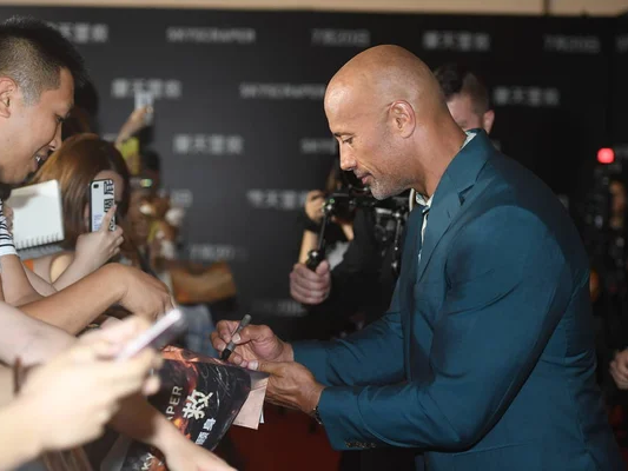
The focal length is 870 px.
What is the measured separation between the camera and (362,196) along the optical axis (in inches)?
110

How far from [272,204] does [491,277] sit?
442 centimetres

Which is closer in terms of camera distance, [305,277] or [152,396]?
[152,396]

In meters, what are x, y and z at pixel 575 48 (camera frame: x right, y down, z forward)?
(1.80, -1.29, 6.02)

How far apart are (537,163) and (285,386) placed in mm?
4509

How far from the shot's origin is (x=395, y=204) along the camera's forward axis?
2770 mm

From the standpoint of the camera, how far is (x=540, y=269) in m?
1.70

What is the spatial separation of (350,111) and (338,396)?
2.10ft

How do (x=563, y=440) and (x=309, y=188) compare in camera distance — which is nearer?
(x=563, y=440)

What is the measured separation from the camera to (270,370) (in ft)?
6.38

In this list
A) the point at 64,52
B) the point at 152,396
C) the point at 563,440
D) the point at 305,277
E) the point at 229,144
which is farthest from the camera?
the point at 229,144

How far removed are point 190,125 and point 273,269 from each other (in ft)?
3.80

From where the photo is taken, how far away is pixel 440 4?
610cm

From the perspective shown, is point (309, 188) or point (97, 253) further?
point (309, 188)

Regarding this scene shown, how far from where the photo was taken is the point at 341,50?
5925 millimetres

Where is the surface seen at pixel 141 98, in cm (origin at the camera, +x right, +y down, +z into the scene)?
(-116, -93, 585)

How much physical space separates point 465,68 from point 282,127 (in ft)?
10.3

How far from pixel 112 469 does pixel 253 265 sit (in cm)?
458

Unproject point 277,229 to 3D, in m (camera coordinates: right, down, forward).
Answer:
(-0.26, -0.05, 6.06)

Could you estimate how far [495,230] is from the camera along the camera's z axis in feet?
5.61

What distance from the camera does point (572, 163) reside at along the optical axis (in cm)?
603

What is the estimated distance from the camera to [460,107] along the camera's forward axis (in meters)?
2.92

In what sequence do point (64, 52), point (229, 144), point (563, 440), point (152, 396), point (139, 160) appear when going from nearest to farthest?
1. point (152, 396)
2. point (563, 440)
3. point (64, 52)
4. point (139, 160)
5. point (229, 144)
